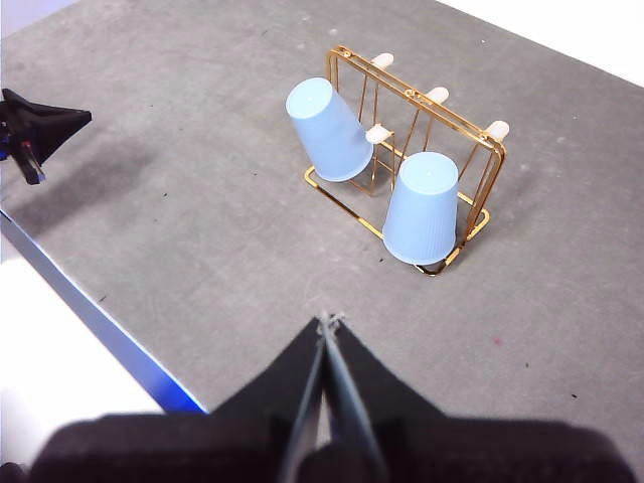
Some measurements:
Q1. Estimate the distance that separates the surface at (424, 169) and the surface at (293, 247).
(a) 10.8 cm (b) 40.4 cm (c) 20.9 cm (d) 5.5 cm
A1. c

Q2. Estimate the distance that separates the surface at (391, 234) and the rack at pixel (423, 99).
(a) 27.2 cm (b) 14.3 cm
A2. b

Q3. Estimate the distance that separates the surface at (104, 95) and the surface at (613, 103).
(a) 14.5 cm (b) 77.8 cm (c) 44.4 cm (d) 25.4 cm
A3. b

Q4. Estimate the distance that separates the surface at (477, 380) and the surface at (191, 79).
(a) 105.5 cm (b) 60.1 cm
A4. b

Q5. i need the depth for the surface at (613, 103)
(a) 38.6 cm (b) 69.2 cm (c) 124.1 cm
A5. b

